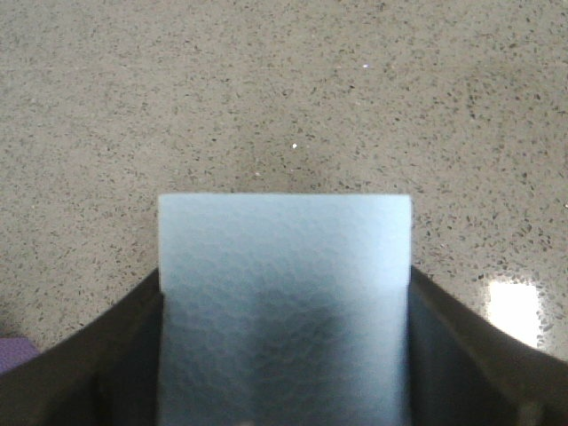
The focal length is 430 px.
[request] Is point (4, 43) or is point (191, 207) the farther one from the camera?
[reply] point (4, 43)
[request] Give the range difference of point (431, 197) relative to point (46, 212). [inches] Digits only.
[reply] -1.9
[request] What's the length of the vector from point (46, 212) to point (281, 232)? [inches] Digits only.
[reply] 9.3
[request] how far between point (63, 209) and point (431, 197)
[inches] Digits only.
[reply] 8.8
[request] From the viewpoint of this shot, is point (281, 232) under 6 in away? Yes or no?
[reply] yes
